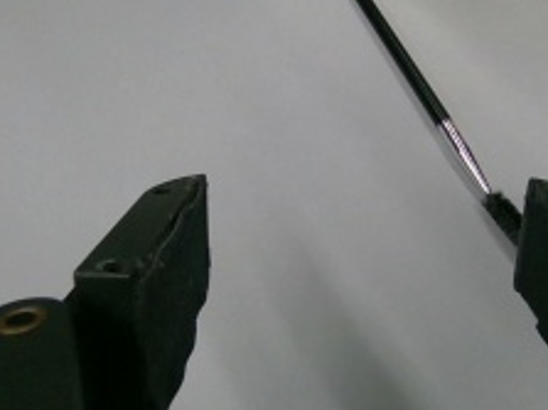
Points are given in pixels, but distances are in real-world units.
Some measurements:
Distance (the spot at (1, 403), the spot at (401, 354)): 12 centimetres
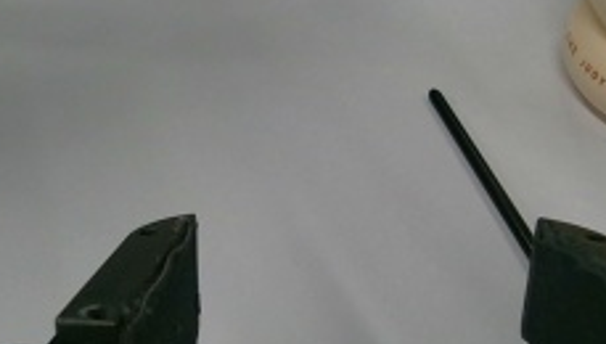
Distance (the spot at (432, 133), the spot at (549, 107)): 5 centimetres
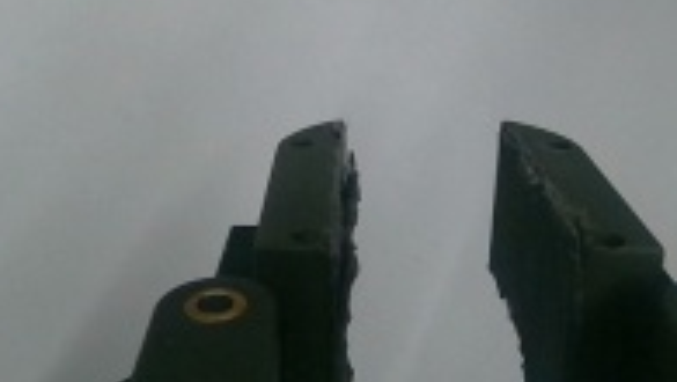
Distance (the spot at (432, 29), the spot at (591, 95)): 5 centimetres
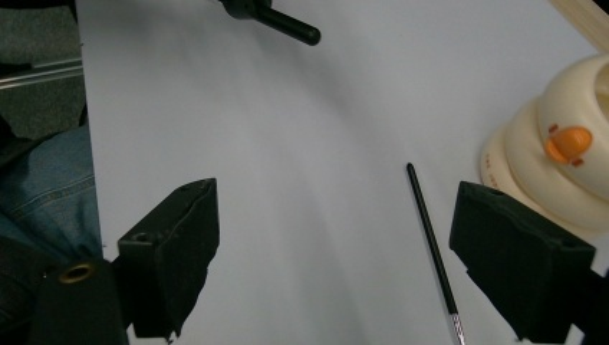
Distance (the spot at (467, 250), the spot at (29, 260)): 34 centimetres
